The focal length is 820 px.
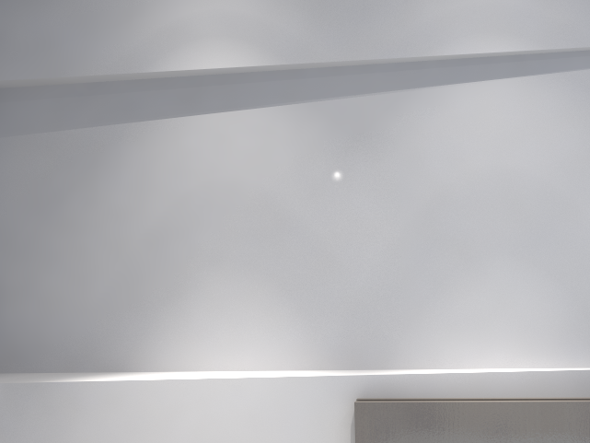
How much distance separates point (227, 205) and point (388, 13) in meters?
0.91

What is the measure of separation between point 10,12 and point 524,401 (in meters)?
2.32

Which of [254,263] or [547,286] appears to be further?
[254,263]

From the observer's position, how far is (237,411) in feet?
9.14

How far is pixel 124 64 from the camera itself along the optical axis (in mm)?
3028

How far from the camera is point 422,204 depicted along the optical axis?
2896 millimetres

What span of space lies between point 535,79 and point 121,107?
1.53 metres

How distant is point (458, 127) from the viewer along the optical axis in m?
2.89

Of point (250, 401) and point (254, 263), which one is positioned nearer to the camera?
point (250, 401)

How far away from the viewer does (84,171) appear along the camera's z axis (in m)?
3.14

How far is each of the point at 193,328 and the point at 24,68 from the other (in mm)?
1160

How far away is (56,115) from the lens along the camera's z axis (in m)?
3.17

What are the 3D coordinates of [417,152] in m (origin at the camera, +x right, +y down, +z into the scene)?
(0.44, -0.25, 2.91)

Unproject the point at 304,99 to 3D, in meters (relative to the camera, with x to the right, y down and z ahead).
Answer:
(0.03, -0.45, 3.00)

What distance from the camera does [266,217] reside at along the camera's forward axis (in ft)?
9.83

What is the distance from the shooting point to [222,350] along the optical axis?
9.84ft

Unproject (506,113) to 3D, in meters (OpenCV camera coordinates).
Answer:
(0.75, -0.38, 2.86)

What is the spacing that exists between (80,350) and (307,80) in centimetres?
132

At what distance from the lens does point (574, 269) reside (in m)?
2.79

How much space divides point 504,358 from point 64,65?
1919mm
